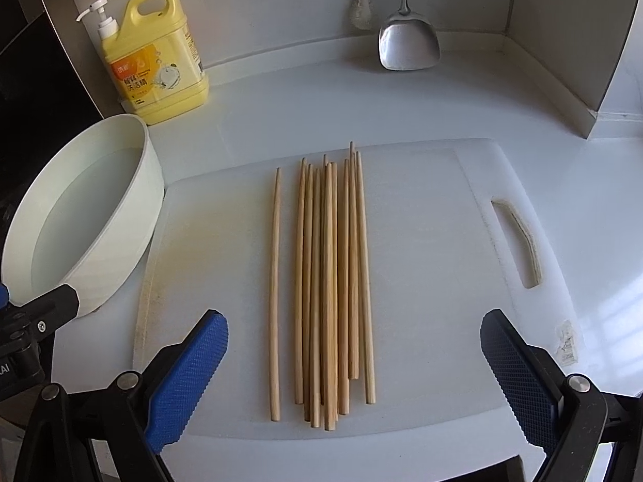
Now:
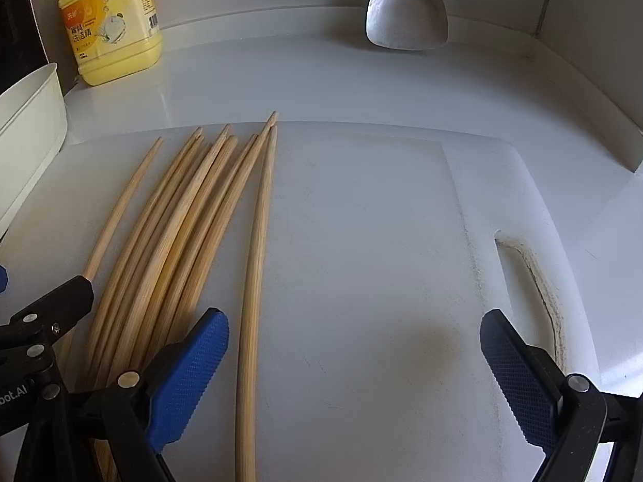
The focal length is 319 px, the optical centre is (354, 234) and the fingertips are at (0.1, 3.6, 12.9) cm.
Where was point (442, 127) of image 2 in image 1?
[451, 135]
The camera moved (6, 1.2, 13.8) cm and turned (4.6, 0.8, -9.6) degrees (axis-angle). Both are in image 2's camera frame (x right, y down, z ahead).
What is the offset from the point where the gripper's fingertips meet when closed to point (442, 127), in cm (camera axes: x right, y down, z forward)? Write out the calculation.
Same point in image 1: (451, 135)
Lens distortion: small
Without the rotation = (451, 135) rotated by (-4.6, -0.8, 9.6) degrees = (457, 179)
Parallax in y = 179 - 127 = 52 px
Pixels from centre = 179 - 234 = -55 px
Depth = (focal length * move down - pixels from centre * move ahead) / parallax = (319 * 1.2 - (-55) * 13.8) / 52 = (382.8 - (-759)) / 52 = 1141.8 / 52 = 22.0 cm
Right of the camera ~ 6.5 cm
Down from the camera ~ -7.8 cm
Offset = (right, down, depth) - fingertips = (6.5, -7.8, 22.0) - (0.1, 3.6, 12.9) = (6.4, -11.4, 9.1) cm
Between the fingers? no
